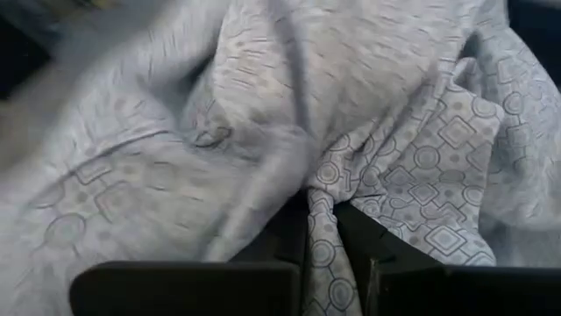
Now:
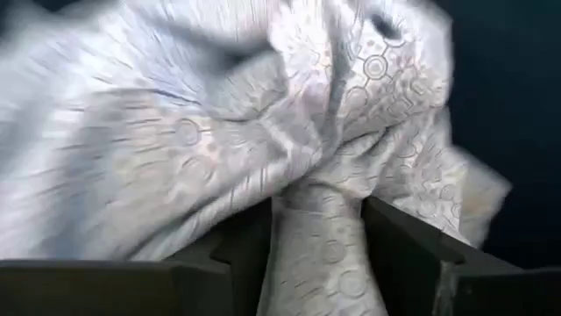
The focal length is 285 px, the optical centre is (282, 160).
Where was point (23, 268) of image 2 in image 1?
on the gripper
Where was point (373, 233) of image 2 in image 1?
on the gripper
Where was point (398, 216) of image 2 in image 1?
on the gripper
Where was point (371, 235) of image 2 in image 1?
on the gripper
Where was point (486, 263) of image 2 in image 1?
on the gripper
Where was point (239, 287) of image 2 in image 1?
on the gripper
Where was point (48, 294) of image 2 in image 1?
on the gripper
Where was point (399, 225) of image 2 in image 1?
on the gripper
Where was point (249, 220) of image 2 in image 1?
on the gripper
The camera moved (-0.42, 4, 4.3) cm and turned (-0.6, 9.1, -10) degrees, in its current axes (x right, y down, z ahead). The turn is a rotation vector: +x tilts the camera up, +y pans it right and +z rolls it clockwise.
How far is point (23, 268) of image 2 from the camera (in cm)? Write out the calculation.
Same point in image 1: it moves with the camera, so can't triangulate
Depth by eye ≈ 3.5 cm
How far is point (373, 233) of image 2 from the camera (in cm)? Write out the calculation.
Same point in image 1: it moves with the camera, so can't triangulate
Depth by eye ≈ 9.2 cm
